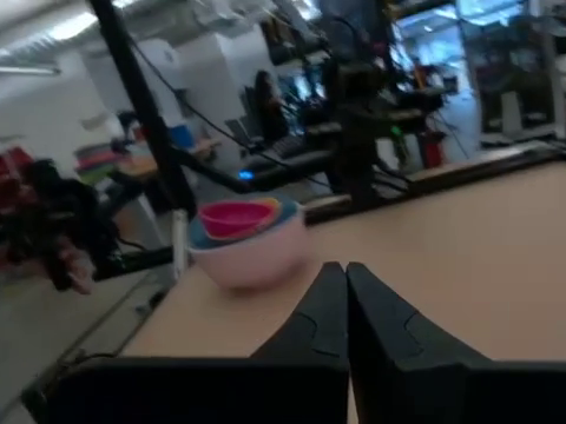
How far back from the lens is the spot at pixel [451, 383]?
Approx. 4.2 centimetres
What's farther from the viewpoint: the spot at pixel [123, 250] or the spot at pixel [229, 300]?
The spot at pixel [123, 250]
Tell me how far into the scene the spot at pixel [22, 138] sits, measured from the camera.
Approx. 321.8 centimetres
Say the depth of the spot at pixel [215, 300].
Approx. 57.7 centimetres
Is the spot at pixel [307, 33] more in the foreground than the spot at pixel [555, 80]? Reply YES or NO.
NO
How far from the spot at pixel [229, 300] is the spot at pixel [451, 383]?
Approx. 53.8 centimetres
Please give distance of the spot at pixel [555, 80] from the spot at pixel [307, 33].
Approx. 242.2 centimetres
